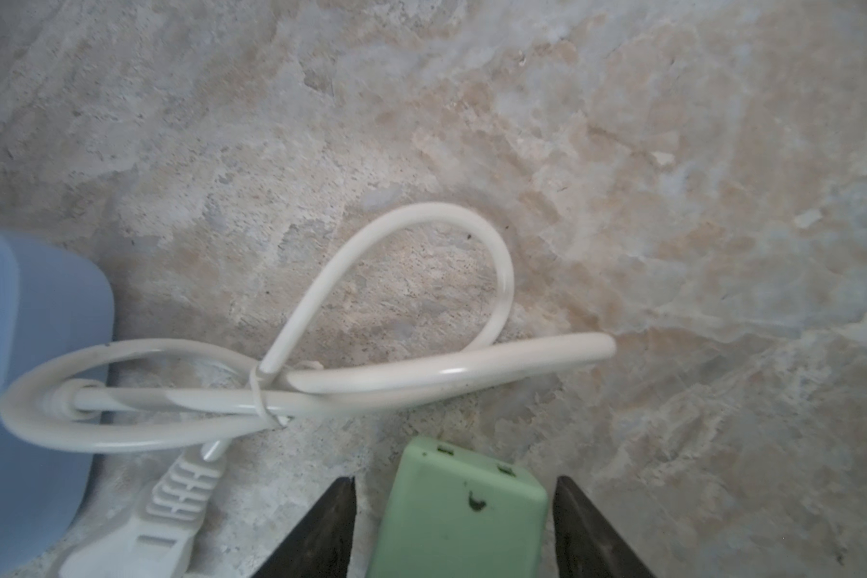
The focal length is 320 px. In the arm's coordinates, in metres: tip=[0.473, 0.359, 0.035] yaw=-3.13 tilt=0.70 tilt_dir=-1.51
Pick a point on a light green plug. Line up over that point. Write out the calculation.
Light green plug: pixel (460, 511)
Where the gripper would land: (441, 496)
Offset right in the picture ≈ 0.005 m
Offset up in the picture ≈ 0.000 m
Picture right, in the arm's axes = (cos(yaw), sin(yaw)) = (cos(-3.13), sin(-3.13)) = (-1.000, -0.012)
Picture up, in the arm's axes = (-sin(yaw), cos(yaw)) = (0.012, -1.000)
Move = offset right · picture right + offset up · picture up = 0.005 · (-1.000, -0.012) + 0.000 · (0.012, -1.000) = (-0.005, 0.000) m
New position = tip + move = (0.473, 0.359) + (-0.005, 0.000) = (0.468, 0.359) m
Distance to move = √((-0.005)² + 0.000²) = 0.005 m
Lined up to begin with (within 0.02 m)? 0.005 < 0.02, so yes
